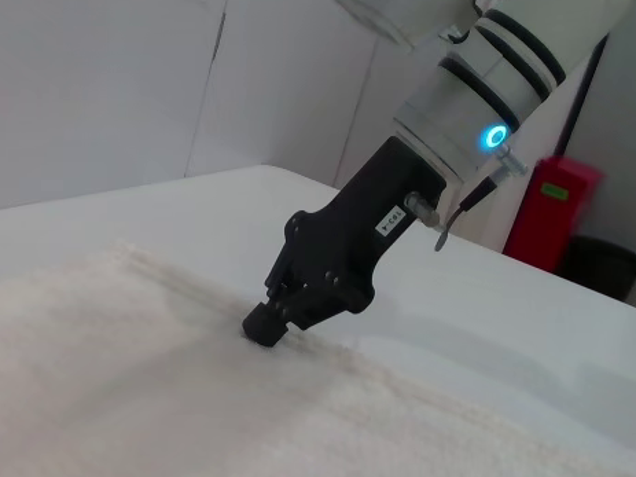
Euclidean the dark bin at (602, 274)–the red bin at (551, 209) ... 30.0 centimetres.
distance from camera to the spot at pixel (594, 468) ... 47.7 centimetres.
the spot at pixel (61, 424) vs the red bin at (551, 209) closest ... The spot at pixel (61, 424).
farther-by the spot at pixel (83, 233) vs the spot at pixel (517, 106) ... 15.3 centimetres.
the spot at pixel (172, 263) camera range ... 58.9 centimetres.
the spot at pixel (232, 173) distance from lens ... 88.3 centimetres.
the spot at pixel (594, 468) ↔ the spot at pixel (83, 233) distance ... 37.5 centimetres.
